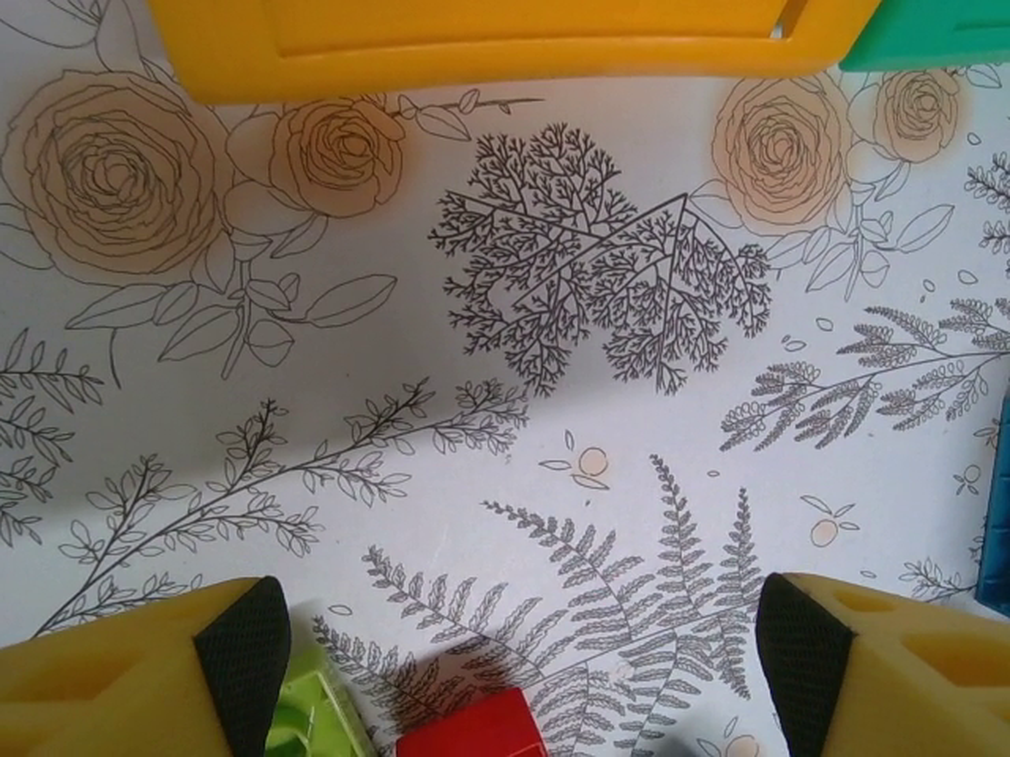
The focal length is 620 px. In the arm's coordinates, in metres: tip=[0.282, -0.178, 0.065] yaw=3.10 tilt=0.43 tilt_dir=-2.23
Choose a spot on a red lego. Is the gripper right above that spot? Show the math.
Red lego: at (496, 726)
Going straight down, the gripper lands at: (463, 505)
Gap right in the picture ≈ 0.005 m
Gap up in the picture ≈ -0.052 m
Picture right, in the arm's axes = (cos(yaw), sin(yaw)) = (cos(3.10), sin(3.10)) = (-0.999, 0.042)
Picture up, in the arm's axes = (-sin(yaw), cos(yaw)) = (-0.042, -0.999)
Move = gap right × picture right + gap up × picture up = 0.005 × (-0.999, 0.042) + (-0.052) × (-0.042, -0.999) = (-0.003, 0.052) m
New position = tip + move = (0.282, -0.178) + (-0.003, 0.052) = (0.279, -0.126) m
Length of the move = √((-0.003)² + 0.052²) = 0.052 m
Lined up (within 0.02 m)? 0.052 ≥ 0.02, so no
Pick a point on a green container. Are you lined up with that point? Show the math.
Green container: at (909, 32)
Going straight down, the gripper lands at: (463, 505)
Gap right in the picture ≈ 0.080 m
Gap up in the picture ≈ 0.095 m
Picture right, in the arm's axes = (cos(yaw), sin(yaw)) = (cos(3.10), sin(3.10)) = (-0.999, 0.042)
Picture up, in the arm's axes = (-sin(yaw), cos(yaw)) = (-0.042, -0.999)
Move = gap right × picture right + gap up × picture up = 0.080 × (-0.999, 0.042) + 0.095 × (-0.042, -0.999) = (-0.084, -0.092) m
New position = tip + move = (0.282, -0.178) + (-0.084, -0.092) = (0.198, -0.270) m
Length of the move = √((-0.084)² + (-0.092)²) = 0.125 m
Lined up (within 0.02 m)? 0.125 ≥ 0.02, so no
